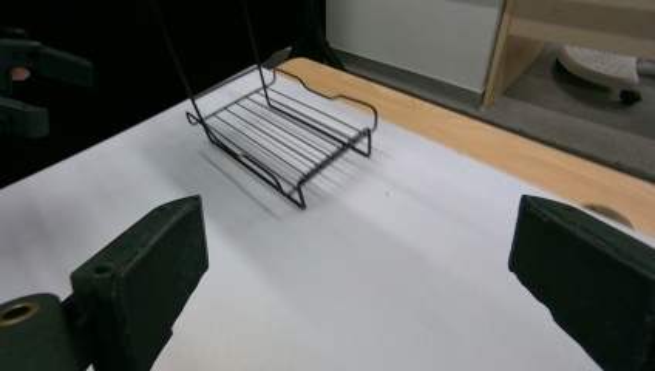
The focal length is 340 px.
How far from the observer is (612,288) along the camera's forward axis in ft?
0.21

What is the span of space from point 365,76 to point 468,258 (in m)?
1.61

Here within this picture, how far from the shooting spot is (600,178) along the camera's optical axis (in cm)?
36.1

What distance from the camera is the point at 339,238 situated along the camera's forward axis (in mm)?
324

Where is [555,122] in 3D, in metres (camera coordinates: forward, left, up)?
(1.347, -0.924, 0.252)

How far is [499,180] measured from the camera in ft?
1.15

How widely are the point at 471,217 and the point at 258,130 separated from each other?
29.5 cm

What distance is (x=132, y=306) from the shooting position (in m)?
0.06

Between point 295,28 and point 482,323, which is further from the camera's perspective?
point 295,28

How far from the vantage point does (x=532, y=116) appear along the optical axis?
4.564 ft

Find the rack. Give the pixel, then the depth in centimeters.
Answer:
(286,132), 45.7 centimeters

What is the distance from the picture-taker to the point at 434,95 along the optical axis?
1558 millimetres

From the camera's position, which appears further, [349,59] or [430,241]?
[349,59]

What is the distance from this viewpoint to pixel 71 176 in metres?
0.44

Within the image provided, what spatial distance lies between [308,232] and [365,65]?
1.61m

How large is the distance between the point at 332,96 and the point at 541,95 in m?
1.37

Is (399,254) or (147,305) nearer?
(147,305)

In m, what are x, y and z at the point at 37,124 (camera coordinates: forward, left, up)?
(0.239, 0.207, 0.044)
